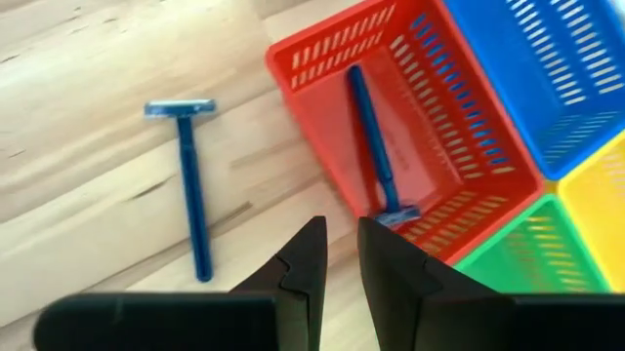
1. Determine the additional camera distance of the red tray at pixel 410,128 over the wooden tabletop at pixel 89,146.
1.7 in
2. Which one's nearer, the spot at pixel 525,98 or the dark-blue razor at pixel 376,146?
The dark-blue razor at pixel 376,146
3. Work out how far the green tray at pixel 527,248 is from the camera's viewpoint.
8.8 in
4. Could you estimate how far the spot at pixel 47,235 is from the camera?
7.1 in
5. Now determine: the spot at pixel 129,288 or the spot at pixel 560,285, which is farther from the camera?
The spot at pixel 560,285
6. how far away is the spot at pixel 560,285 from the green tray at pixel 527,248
1.2 in
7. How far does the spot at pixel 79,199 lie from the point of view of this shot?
7.3 in
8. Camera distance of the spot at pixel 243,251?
8.0 in
